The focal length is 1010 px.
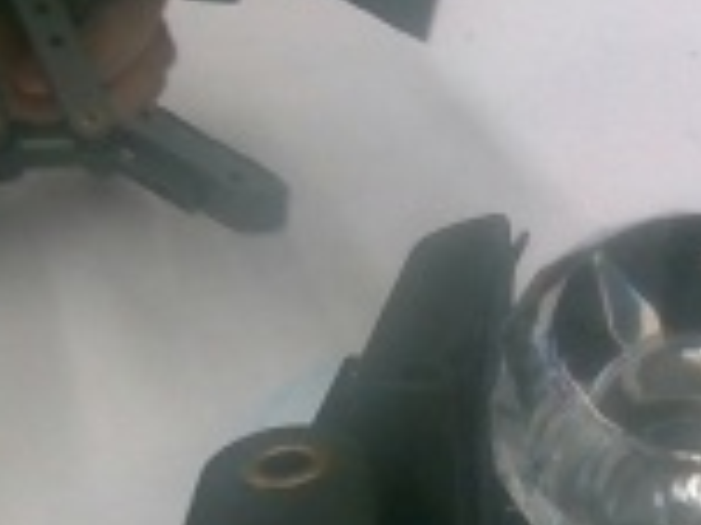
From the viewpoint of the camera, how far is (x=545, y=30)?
1.391 feet

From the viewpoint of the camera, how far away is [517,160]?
0.362 meters

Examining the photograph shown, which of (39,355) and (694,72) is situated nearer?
(39,355)

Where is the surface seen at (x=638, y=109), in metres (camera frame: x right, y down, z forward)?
(0.109, -0.059, 0.371)

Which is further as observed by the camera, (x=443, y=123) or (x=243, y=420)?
(x=443, y=123)

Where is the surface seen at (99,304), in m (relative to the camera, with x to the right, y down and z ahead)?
(-0.078, 0.014, 0.354)

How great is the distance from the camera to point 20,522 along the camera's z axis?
0.964ft

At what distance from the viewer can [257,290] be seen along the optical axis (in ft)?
1.123

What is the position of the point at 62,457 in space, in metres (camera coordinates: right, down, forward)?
(-0.077, 0.055, 0.307)

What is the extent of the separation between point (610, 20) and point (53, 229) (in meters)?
0.233

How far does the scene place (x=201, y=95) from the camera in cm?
43.6

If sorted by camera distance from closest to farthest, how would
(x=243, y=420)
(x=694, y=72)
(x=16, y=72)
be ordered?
(x=16, y=72), (x=243, y=420), (x=694, y=72)

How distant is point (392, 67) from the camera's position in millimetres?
426

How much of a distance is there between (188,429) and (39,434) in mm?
44

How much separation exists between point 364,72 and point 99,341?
0.157 m

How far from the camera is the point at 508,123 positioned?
0.381m

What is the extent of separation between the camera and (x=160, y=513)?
11.21 inches

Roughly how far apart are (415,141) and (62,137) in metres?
0.144

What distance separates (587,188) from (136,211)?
160mm

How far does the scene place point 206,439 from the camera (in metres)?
0.300

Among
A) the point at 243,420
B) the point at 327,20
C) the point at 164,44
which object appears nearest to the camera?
the point at 243,420

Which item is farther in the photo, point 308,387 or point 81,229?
point 81,229

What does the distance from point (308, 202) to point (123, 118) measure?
0.330 feet
